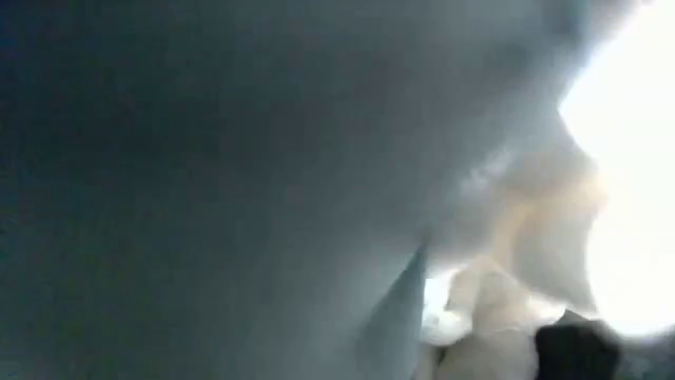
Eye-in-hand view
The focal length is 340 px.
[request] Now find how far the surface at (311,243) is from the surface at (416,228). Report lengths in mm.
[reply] 22 mm
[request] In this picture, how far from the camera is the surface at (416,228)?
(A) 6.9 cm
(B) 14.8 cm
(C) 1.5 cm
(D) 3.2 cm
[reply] A
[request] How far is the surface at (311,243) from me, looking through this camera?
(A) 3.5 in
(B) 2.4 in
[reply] B
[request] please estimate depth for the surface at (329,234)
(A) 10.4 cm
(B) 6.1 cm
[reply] B
